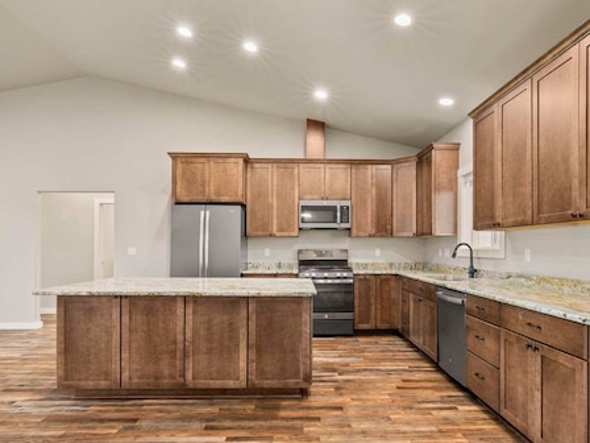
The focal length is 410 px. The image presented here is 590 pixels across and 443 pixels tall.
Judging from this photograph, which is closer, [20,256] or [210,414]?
[210,414]

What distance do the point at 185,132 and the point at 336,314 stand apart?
3491mm

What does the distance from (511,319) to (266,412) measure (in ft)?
6.01

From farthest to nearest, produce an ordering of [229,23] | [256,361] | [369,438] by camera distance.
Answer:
1. [229,23]
2. [256,361]
3. [369,438]

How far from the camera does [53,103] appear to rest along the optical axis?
6329mm

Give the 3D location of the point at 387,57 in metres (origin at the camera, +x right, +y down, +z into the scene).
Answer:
(0.86, -1.50, 3.80)

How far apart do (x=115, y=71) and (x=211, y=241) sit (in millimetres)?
2762

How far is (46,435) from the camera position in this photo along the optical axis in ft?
8.67

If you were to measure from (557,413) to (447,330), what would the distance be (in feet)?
5.18

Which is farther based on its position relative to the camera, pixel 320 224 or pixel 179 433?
pixel 320 224

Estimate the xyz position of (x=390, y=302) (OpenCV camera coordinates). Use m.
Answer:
(1.33, 1.13, 5.59)

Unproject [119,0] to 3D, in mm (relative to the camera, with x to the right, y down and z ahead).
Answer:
(-1599, -2010, 3924)

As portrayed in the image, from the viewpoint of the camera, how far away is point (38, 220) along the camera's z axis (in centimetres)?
632

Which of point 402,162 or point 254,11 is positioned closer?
point 254,11

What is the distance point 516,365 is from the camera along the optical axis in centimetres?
246

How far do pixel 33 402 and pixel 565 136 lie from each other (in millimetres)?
4239

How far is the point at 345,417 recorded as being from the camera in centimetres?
286

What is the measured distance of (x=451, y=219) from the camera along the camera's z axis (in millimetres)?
5063

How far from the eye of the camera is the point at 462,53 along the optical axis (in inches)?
135

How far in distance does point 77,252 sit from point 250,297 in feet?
18.8

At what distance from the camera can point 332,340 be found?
17.3 feet

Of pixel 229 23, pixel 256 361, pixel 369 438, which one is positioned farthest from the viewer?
pixel 229 23

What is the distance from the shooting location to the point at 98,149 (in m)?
6.29
